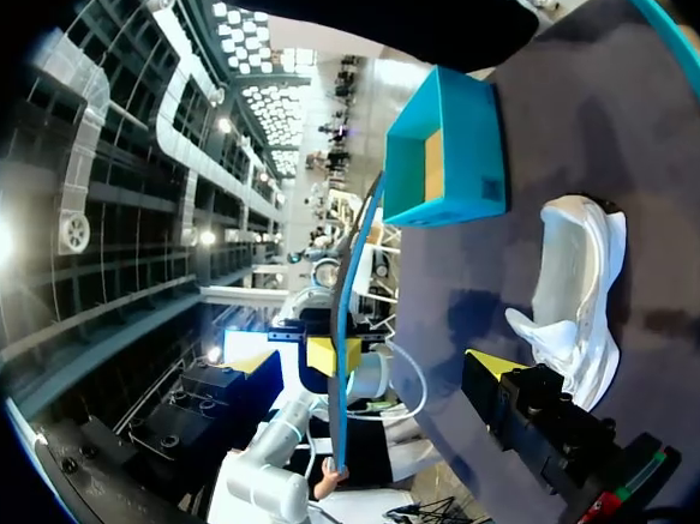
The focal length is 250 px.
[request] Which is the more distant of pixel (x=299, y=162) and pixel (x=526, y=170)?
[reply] pixel (x=299, y=162)
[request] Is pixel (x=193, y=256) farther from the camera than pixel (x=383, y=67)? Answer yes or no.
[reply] Yes.
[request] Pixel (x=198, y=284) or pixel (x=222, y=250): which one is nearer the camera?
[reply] Pixel (x=198, y=284) is in front.
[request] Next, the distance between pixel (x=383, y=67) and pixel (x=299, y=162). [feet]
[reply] 13.0 feet or so.
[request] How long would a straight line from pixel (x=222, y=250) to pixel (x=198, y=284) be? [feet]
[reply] Just about 4.7 feet.
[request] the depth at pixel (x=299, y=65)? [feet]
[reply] 17.3 feet from the camera.
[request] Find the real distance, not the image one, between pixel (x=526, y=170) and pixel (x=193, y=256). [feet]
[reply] Just about 24.0 feet.
